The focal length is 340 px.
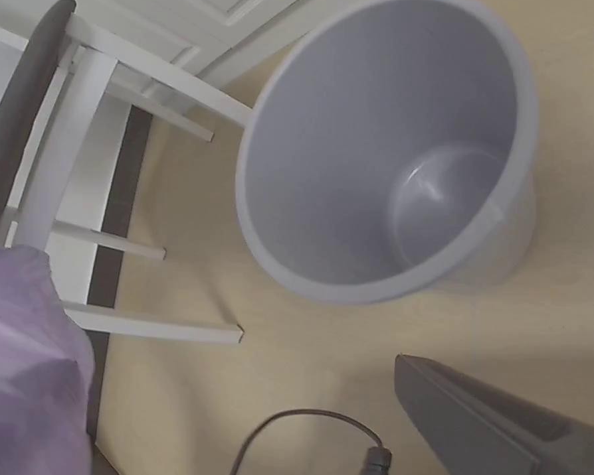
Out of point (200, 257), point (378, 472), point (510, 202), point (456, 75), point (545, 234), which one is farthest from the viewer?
point (200, 257)

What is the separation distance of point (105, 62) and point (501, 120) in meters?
0.396

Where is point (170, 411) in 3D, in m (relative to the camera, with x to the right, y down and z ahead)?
(-0.257, 0.383, 0.673)

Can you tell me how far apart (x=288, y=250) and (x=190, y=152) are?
710mm

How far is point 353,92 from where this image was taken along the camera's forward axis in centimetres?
31.8

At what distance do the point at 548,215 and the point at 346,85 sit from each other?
250 mm

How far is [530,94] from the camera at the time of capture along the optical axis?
0.485ft

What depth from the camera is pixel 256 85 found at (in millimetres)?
743

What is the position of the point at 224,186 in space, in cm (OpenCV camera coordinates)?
(-15.6, -11.0, 72.9)

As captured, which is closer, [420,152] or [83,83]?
[83,83]

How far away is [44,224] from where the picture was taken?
1.029 ft

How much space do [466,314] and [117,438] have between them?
92.3 centimetres

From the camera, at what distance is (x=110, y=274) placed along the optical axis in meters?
0.988

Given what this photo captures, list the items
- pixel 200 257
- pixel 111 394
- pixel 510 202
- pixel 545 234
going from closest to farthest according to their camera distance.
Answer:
pixel 510 202, pixel 545 234, pixel 200 257, pixel 111 394

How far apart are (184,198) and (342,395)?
2.005ft

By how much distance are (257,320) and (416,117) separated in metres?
0.396

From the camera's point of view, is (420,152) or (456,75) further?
(420,152)

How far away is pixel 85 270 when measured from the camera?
0.931 meters

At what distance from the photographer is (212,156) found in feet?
2.615

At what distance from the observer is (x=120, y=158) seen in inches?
41.39

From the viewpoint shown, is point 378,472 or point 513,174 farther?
point 378,472

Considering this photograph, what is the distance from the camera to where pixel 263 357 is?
0.545 meters

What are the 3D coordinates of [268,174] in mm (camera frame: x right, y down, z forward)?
(-25, -58, 311)
